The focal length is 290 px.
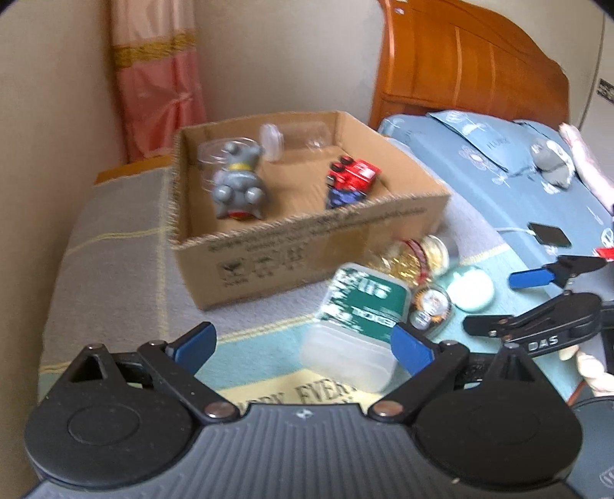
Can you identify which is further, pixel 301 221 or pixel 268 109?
pixel 268 109

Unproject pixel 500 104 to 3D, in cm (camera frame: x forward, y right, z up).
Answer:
(105.1, 101.6, 79.0)

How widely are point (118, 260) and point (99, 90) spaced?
519mm

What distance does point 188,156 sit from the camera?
1.183ft

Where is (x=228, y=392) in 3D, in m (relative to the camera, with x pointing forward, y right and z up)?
(0.186, -0.054, -0.097)

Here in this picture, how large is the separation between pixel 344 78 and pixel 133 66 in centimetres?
82.4

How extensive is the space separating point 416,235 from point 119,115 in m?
0.81

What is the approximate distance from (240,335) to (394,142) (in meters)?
0.46

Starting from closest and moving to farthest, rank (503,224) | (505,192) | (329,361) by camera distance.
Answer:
(329,361) → (503,224) → (505,192)

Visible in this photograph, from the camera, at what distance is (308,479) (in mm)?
38

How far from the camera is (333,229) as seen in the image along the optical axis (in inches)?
8.60

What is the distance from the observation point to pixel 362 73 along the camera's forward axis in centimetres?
100.2

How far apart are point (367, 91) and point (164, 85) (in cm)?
85.4

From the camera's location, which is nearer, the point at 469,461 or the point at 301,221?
the point at 469,461

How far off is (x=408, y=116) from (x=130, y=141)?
3.197 feet

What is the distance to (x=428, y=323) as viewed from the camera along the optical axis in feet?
0.74

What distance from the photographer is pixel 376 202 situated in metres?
0.22

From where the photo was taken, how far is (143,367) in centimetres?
7.9

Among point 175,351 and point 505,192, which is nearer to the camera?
point 175,351

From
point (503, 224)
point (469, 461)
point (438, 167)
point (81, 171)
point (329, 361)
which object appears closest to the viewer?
point (469, 461)

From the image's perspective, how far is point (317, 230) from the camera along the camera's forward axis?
213 millimetres

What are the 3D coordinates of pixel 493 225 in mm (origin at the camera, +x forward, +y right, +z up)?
(607, 482, 83)

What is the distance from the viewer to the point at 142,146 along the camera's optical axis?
66.6 cm
